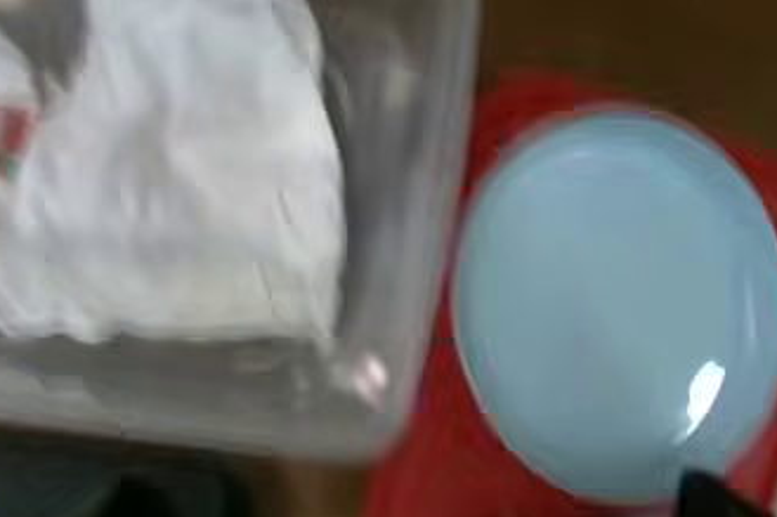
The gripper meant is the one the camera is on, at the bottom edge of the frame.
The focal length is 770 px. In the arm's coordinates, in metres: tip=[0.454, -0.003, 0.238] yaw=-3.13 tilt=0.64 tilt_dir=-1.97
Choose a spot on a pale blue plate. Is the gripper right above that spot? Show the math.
Pale blue plate: at (619, 270)
Going straight down, the gripper lands at: (260, 382)
Gap right in the picture ≈ 0.176 m
Gap up in the picture ≈ 0.054 m
Picture right, in the arm's axes = (cos(yaw), sin(yaw)) = (cos(-3.13), sin(-3.13)) = (-1.000, -0.012)
Picture up, in the arm's axes = (-sin(yaw), cos(yaw)) = (0.012, -1.000)
Move = gap right × picture right + gap up × picture up = 0.176 × (-1.000, -0.012) + 0.054 × (0.012, -1.000) = (-0.175, -0.056) m
Target = tip + move = (0.454, -0.003) + (-0.175, -0.056) = (0.279, -0.059) m
Distance to move = √((-0.175)² + (-0.056)²) = 0.184 m
Lined up (within 0.02 m)? 0.184 ≥ 0.02, so no
